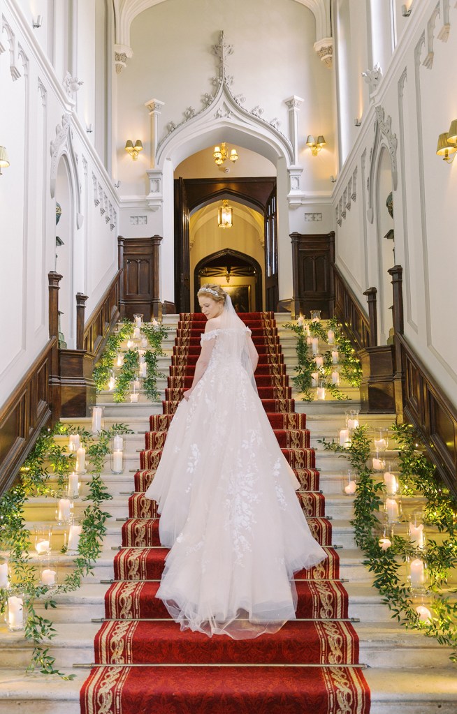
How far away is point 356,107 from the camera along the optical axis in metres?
8.83

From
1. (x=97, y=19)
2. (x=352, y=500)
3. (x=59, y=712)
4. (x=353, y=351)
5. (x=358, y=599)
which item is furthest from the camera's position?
(x=97, y=19)

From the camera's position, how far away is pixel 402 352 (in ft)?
18.2

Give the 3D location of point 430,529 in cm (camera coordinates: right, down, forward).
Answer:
(132, 113, 402)

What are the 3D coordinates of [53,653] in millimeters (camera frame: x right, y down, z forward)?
(-908, 1541, 3191)

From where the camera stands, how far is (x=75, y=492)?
14.6 feet

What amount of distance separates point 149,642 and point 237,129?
943 cm

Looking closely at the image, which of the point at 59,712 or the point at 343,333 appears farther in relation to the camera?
the point at 343,333

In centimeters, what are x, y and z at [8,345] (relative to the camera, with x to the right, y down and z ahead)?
(-175, -9, 489)

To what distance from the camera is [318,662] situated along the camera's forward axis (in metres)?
3.13

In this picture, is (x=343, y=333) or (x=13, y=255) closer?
(x=13, y=255)

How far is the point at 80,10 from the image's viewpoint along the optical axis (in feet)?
26.1

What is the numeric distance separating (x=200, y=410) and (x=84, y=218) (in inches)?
204

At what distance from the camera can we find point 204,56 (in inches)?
428

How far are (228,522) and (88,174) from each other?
6479mm

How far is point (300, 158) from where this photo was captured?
10.7 m

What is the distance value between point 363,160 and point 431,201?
333 cm

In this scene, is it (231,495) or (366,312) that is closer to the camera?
(231,495)

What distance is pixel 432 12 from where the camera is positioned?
16.1 feet

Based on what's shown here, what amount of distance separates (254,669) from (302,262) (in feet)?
26.7

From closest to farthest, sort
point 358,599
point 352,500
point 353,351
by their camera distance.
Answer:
point 358,599
point 352,500
point 353,351

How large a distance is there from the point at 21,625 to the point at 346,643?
5.69 ft

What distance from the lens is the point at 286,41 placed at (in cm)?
1091
